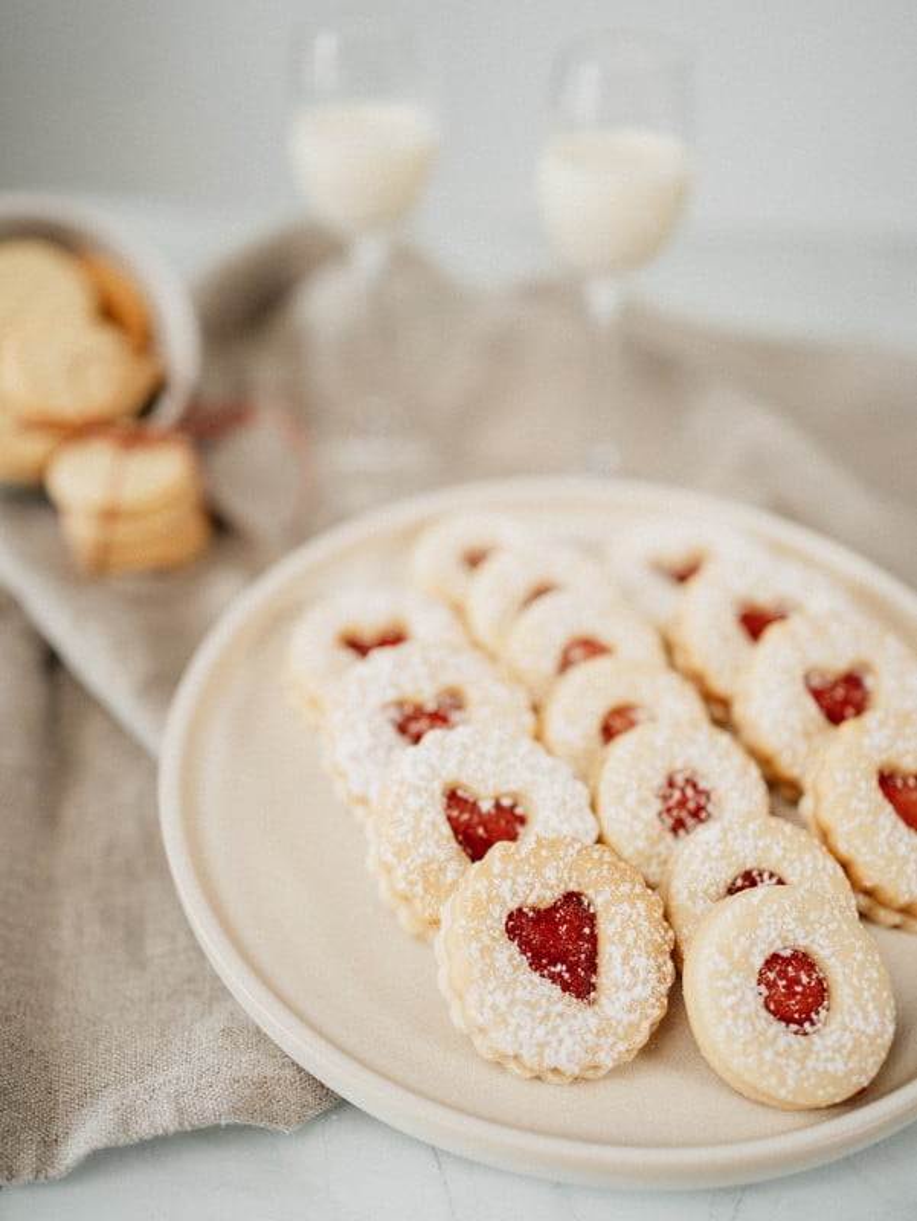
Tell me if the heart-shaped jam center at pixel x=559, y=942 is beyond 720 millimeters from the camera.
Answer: no
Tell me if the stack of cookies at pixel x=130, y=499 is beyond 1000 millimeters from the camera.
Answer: no
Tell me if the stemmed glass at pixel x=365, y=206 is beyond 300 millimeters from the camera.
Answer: yes
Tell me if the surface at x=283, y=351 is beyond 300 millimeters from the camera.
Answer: yes
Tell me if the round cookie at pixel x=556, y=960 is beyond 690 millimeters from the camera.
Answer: no
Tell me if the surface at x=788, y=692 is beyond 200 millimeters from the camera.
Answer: yes
